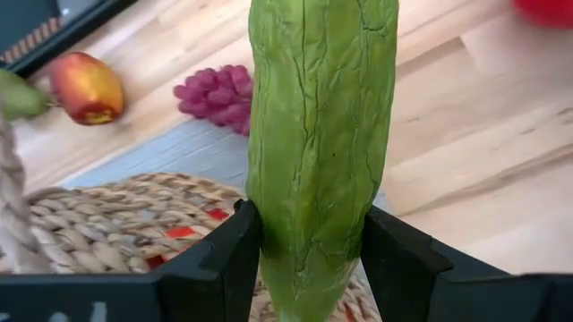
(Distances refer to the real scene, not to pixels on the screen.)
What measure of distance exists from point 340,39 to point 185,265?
6.3cm

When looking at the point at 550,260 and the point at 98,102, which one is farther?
the point at 98,102

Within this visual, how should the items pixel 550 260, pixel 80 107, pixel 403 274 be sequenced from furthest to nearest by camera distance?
pixel 80 107 → pixel 550 260 → pixel 403 274

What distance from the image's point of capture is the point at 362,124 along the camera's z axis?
3.14 inches

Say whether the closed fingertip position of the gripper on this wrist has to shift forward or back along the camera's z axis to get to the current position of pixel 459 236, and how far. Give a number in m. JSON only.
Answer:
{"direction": "forward", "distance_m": 0.160}

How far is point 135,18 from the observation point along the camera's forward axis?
15.60 inches

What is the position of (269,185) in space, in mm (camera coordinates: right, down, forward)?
(-5, 7, 89)

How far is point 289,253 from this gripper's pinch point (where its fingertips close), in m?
0.02

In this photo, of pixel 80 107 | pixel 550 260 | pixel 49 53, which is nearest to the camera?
pixel 550 260

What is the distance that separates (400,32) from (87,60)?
36.3 cm

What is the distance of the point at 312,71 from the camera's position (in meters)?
0.07

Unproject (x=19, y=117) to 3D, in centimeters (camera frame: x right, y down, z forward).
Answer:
(-39.1, -6.6, 42.1)

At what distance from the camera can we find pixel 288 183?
0.275ft

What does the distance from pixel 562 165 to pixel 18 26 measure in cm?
70.1

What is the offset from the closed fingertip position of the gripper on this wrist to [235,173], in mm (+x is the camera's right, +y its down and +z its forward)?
(-69, -6, 228)

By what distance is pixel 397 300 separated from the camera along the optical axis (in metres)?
0.07

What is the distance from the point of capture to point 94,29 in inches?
16.31

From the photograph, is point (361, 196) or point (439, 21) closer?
point (361, 196)

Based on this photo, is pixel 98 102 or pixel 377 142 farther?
pixel 98 102

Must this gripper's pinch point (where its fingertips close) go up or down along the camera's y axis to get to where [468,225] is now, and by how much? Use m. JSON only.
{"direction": "down", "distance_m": 0.040}

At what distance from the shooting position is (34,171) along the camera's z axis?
436 mm

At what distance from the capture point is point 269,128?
8.3 cm

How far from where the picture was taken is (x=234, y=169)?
338 mm

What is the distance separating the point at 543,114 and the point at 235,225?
0.31m

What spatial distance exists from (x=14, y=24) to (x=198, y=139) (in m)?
0.36

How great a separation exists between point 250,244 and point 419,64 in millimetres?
279

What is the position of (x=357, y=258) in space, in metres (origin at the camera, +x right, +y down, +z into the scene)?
(0.025, 0.033, 0.098)
